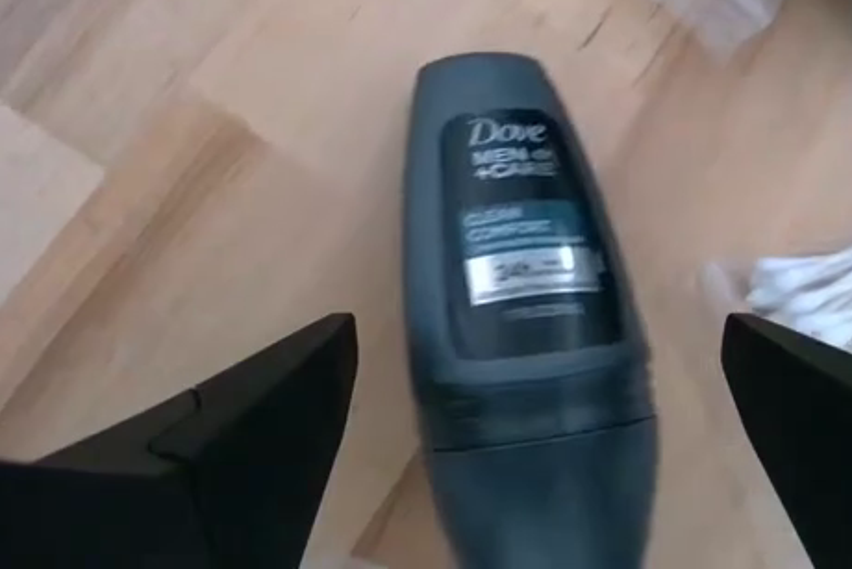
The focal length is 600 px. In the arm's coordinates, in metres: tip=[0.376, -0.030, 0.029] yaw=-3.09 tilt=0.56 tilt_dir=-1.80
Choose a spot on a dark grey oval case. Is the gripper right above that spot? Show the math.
Dark grey oval case: pixel (530, 290)
Going straight down, the gripper lands at: (545, 345)
Error right in the image ≈ -0.004 m
Error up in the image ≈ 0.009 m
Image right, in the arm's axes = (cos(yaw), sin(yaw)) = (cos(-3.09), sin(-3.09)) = (-0.999, -0.052)
Image up, in the arm's axes = (-sin(yaw), cos(yaw)) = (0.052, -0.999)
Move = error right × image right + error up × image up = -0.004 × (-0.999, -0.052) + 0.009 × (0.052, -0.999) = (0.004, -0.009) m
New position = tip + move = (0.376, -0.030) + (0.004, -0.009) = (0.380, -0.039) m
Length of the move = √(0.004² + (-0.009)²) = 0.010 m
Lined up (within 0.02 m)? 0.010 < 0.02, so yes
